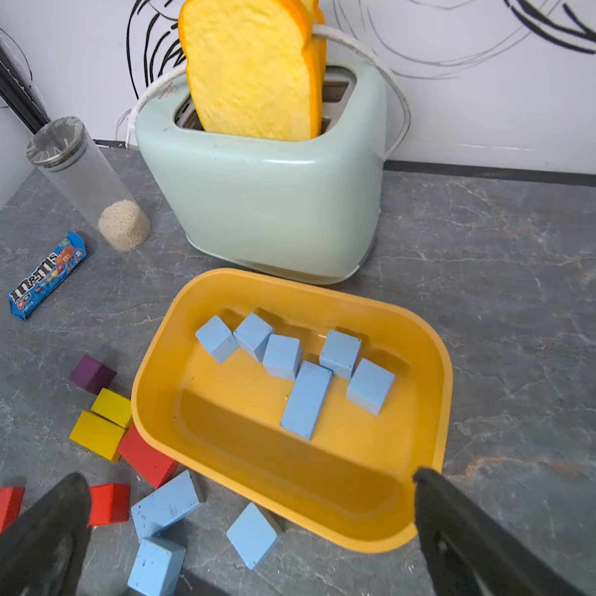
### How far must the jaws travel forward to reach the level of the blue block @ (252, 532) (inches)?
About 3.5in

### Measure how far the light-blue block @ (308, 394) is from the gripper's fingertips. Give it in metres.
About 0.214m

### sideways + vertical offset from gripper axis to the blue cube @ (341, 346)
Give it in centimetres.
8.0cm to the right, 8.4cm down

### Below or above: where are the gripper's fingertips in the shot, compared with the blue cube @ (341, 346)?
Below

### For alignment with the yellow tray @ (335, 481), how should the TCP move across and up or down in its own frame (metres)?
0.069m to the right, 0.165m down

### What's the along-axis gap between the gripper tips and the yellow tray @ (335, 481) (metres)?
About 0.123m

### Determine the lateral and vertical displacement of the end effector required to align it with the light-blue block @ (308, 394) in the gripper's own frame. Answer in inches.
2.0in to the right, 4.7in down

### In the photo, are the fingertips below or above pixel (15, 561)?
Above

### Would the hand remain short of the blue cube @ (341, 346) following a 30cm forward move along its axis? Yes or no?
No

